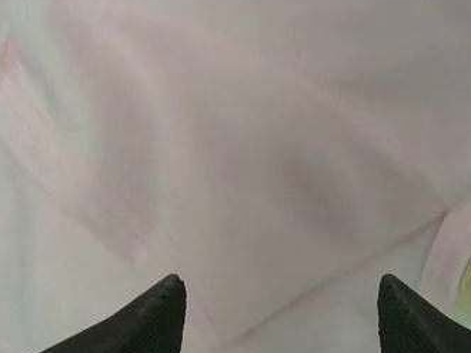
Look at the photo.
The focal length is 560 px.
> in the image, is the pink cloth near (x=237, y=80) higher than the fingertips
Yes.
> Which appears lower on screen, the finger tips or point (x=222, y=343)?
Point (x=222, y=343).
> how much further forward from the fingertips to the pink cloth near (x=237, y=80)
0.094 meters.
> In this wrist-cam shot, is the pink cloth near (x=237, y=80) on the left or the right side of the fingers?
Left.
